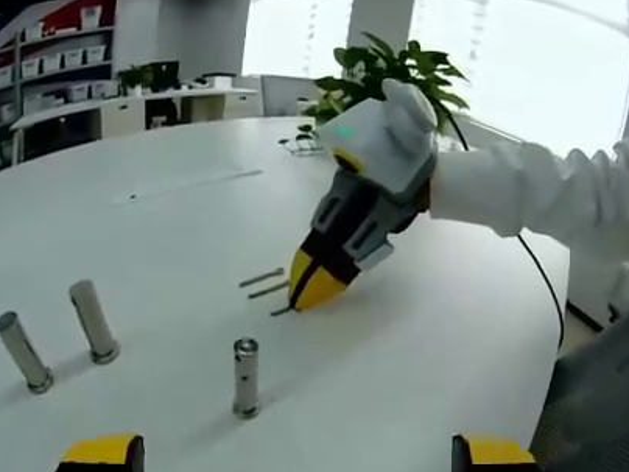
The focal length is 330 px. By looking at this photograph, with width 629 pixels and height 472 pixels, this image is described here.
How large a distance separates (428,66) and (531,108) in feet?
5.602

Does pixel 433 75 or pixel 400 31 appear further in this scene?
pixel 400 31

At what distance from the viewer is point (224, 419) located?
0.599 feet

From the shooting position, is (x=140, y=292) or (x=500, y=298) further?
(x=500, y=298)

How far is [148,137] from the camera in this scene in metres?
0.866

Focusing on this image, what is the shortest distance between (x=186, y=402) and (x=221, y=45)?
488.8 cm

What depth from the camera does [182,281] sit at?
0.304 metres

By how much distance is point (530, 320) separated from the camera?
1.107 ft

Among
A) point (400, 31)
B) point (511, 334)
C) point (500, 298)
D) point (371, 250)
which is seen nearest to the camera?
point (371, 250)

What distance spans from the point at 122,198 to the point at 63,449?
413 mm

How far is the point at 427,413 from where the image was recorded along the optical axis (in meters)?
0.208

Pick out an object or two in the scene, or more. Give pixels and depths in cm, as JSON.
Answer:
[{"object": "potted plant", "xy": [386, 70], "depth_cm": 80.7}]

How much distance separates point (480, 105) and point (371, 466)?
8.380 ft

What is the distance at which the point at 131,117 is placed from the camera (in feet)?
7.729

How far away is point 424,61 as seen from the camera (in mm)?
753

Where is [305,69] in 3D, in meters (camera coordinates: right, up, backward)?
(-0.062, 1.793, -3.202)

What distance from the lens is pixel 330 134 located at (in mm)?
226

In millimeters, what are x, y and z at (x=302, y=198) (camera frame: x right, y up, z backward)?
(-18, 61, -530)
